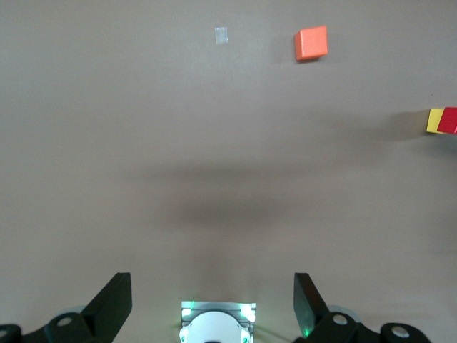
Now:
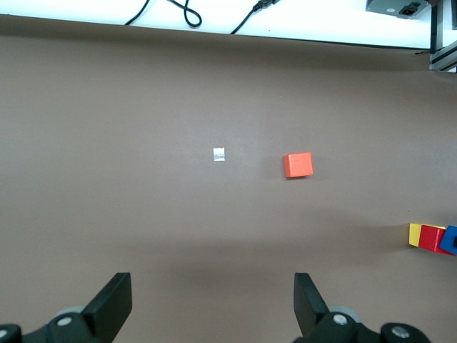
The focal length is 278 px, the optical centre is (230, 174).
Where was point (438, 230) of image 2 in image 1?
out of view
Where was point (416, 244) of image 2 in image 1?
[435, 130]
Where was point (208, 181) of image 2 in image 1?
[211, 69]
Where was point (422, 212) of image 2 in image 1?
[446, 96]
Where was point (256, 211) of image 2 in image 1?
[264, 100]
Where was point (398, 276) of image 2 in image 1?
[410, 164]
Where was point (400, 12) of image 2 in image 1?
out of view
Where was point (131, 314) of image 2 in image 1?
[146, 205]
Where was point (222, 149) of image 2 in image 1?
[224, 29]
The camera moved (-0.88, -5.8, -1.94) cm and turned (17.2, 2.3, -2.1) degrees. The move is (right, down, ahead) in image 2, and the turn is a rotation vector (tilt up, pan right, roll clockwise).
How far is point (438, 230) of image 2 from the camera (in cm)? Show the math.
Match in image 1: out of view, so can't triangulate
Depth ≈ 56.3 cm
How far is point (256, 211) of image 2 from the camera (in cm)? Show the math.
Match in image 1: (264, 100)
Lens distortion: small
With the camera's turn undone = (264, 100) rotated by (-17.2, -2.3, 2.1) degrees = (253, 186)
Parallax in y = 186 - 211 = -25 px
Pixels from centre = 186 - 174 = 12 px
Depth = (focal length · move down - pixels from centre · move ahead) / parallax = (278 · (-5.8) - 12 · (-1.94)) / (-25) = (-1612.4 - (-23.28)) / (-25) = -1589.12 / (-25) = 63.6 cm
